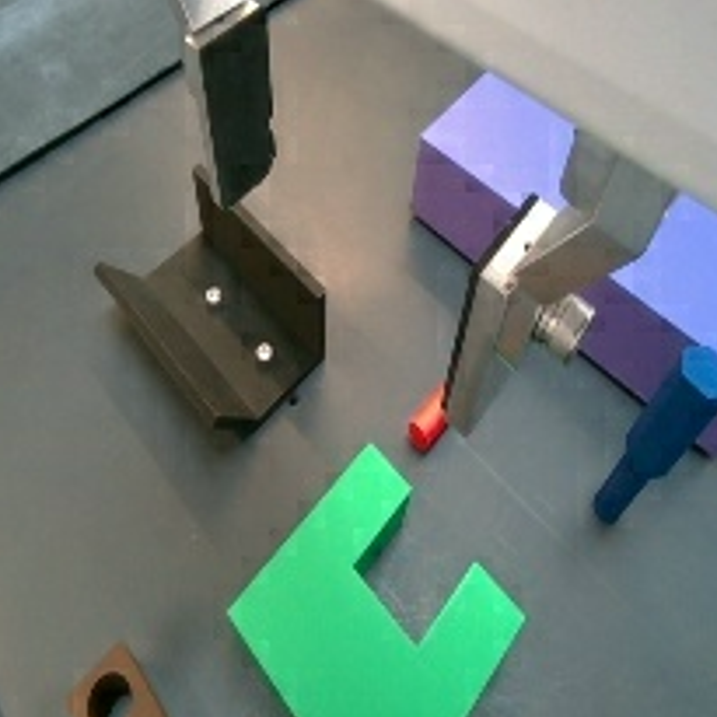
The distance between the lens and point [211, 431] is 12.7 in.
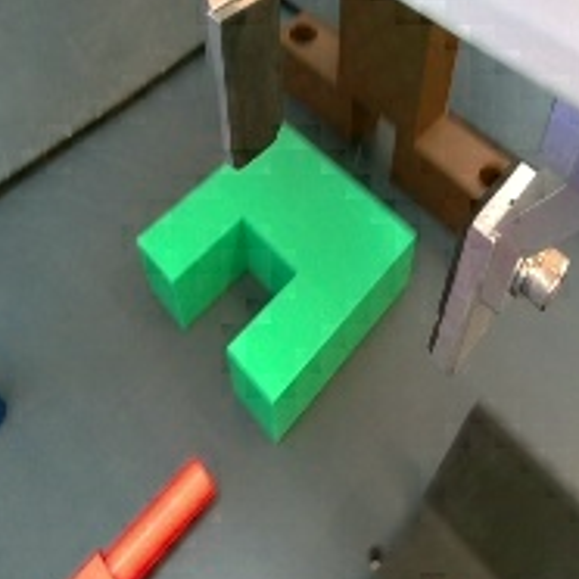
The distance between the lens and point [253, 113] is 6.6 in.
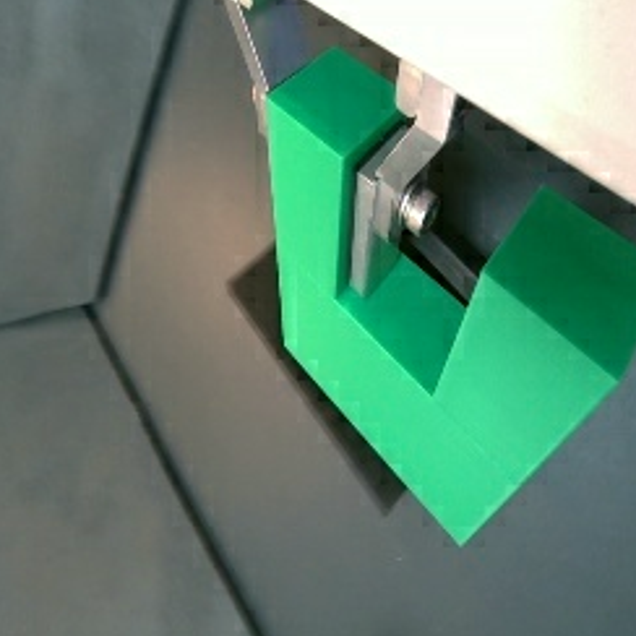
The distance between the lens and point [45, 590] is 11.1 in.
